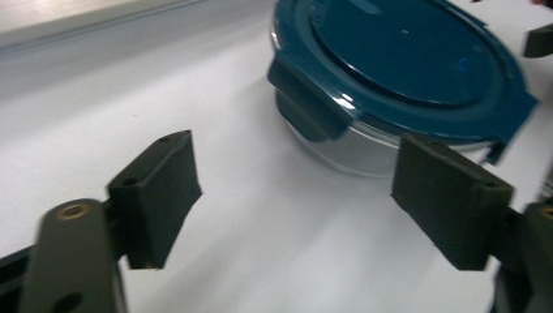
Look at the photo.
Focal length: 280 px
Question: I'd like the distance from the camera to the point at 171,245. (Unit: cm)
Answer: 8.5 cm.

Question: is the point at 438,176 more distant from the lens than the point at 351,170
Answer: No.

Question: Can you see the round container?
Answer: Yes.

